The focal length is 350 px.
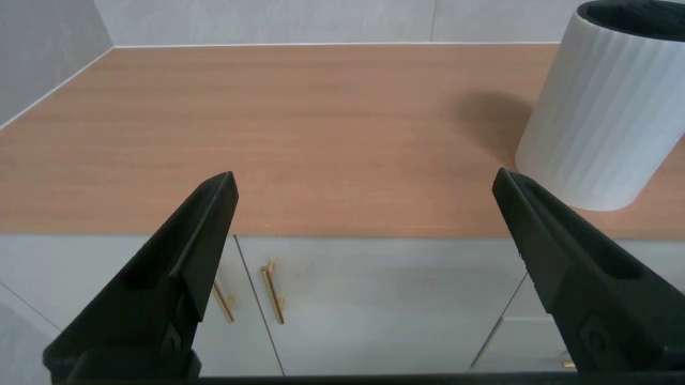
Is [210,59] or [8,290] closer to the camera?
[8,290]

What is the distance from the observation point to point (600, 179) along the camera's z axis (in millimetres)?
352

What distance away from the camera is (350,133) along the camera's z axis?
1.713 ft

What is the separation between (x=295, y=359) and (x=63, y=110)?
62.9 centimetres

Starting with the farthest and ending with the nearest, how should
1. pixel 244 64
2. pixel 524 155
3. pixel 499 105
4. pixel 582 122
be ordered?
pixel 244 64 → pixel 499 105 → pixel 524 155 → pixel 582 122

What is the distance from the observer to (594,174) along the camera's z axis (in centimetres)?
35.1

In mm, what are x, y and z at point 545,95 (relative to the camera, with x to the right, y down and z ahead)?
(222, -107, 365)

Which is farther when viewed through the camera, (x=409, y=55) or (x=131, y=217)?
(x=409, y=55)

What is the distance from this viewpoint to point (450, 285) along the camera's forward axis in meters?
0.452

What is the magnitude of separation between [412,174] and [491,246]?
129 mm

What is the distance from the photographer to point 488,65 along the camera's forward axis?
707 mm

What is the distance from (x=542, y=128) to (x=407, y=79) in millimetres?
334

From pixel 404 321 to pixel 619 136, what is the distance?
0.376 meters

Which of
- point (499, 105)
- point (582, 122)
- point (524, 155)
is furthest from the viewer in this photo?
point (499, 105)

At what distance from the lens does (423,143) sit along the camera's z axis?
49.5 cm

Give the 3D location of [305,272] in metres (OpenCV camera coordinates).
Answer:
(-0.042, 0.096, 0.433)

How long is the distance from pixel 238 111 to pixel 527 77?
1.805 ft

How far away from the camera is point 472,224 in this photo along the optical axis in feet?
1.245

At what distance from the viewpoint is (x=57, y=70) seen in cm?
69.2

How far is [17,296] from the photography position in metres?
0.505

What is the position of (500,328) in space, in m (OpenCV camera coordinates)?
(0.267, 0.221, 0.562)

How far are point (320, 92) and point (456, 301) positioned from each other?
1.366ft
